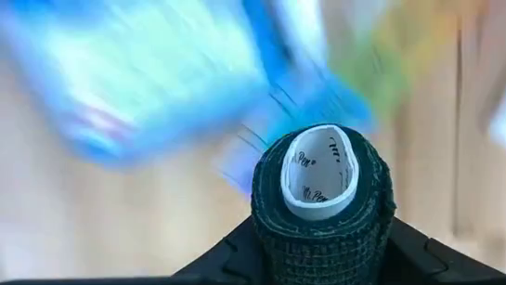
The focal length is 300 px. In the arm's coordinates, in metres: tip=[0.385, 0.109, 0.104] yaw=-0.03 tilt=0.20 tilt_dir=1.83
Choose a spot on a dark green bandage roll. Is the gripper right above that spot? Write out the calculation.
Dark green bandage roll: at (323, 218)
Going straight down, the gripper lands at: (324, 217)
Gap right in the image ≈ -0.002 m
Gap up in the image ≈ 0.014 m
Image right, in the arm's axes = (cos(yaw), sin(yaw)) = (cos(-0.03), sin(-0.03)) = (1.000, -0.030)
Image up, in the arm's axes = (-sin(yaw), cos(yaw)) = (0.030, 1.000)
Move = gap right × image right + gap up × image up = -0.002 × (1.000, -0.030) + 0.014 × (0.030, 1.000) = (-0.002, 0.014) m
Target = tip + move = (0.385, 0.109) + (-0.002, 0.014) = (0.383, 0.123) m
Distance to move = √((-0.002)² + 0.014²) = 0.014 m
Lined up (within 0.02 m)? 0.014 < 0.02, so yes
